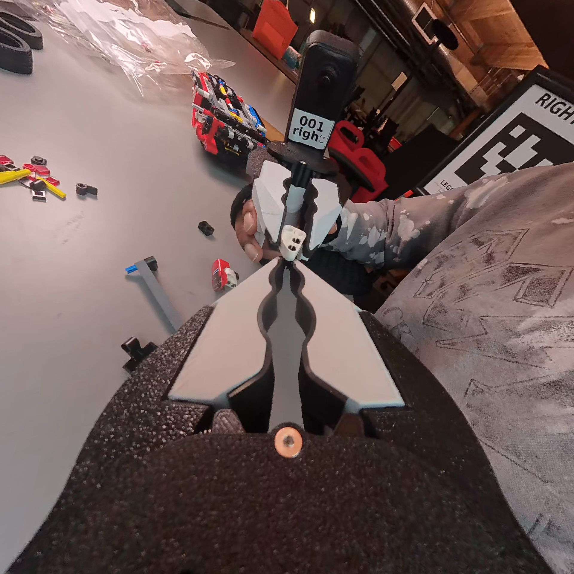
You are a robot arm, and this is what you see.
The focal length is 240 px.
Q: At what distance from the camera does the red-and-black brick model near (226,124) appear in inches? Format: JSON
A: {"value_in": 13.9}
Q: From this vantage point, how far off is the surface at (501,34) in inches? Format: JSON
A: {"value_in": 158.1}
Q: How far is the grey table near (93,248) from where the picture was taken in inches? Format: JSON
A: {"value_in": 7.8}
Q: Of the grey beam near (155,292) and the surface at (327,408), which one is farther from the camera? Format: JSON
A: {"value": "grey beam near (155,292)"}
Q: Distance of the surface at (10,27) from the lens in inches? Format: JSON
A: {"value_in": 11.0}
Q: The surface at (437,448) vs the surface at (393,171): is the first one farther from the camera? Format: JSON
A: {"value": false}
